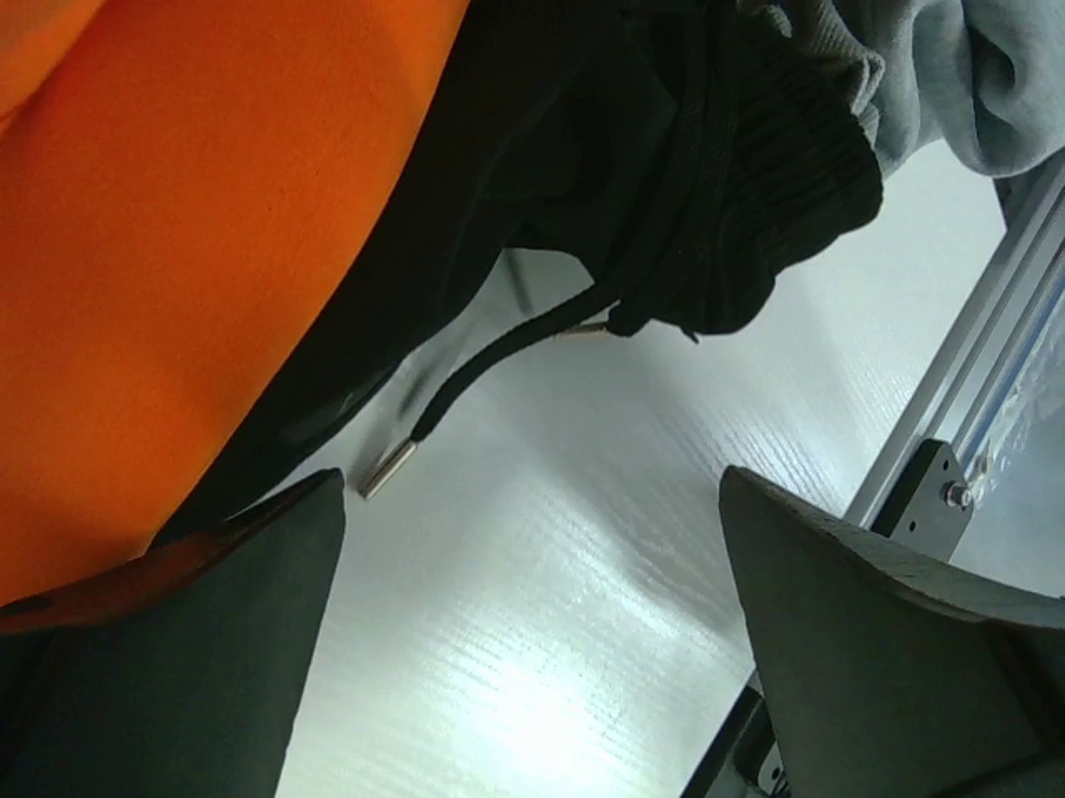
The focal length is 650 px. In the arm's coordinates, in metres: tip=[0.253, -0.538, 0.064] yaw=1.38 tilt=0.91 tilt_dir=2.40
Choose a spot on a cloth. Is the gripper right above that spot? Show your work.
Cloth: pixel (962, 73)
Going straight down, the gripper lands at: (446, 449)
Error right in the image: about 0.167 m
Error up in the image: about 0.117 m
Image right, in the arm's axes = (cos(yaw), sin(yaw)) = (cos(1.38), sin(1.38)) = (0.190, 0.982)
Image up, in the arm's axes = (-sin(yaw), cos(yaw)) = (-0.982, 0.190)
Move = error right * image right + error up * image up = 0.167 * (0.190, 0.982) + 0.117 * (-0.982, 0.190) = (-0.083, 0.186) m
Target = tip + move = (0.253, -0.538) + (-0.083, 0.186) = (0.170, -0.352) m
Distance to move = sqrt((-0.083)^2 + 0.186^2) = 0.204 m
Lined up (within 0.02 m)? 0.204 >= 0.02, so no
